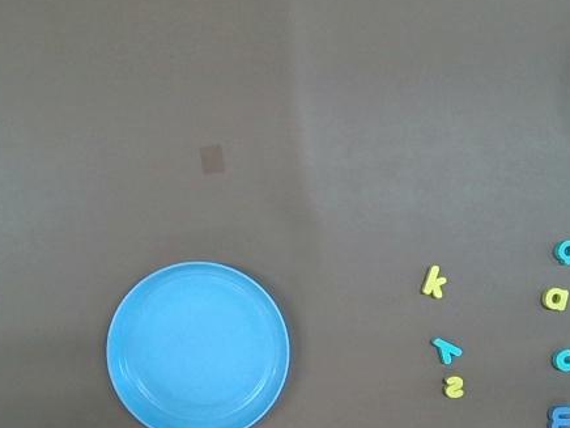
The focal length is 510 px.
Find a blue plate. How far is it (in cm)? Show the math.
Pixel: (199, 351)
Endpoints: (106, 352), (289, 352)
Size in the image = 289 - 106 = 183 px
True size: about 19.8 cm
Depth = focal length * true size / size in the image = 510 * 19.8 / 183 = 55.2 cm
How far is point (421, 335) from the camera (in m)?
0.576
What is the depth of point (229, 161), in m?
0.559
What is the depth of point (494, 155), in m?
0.563
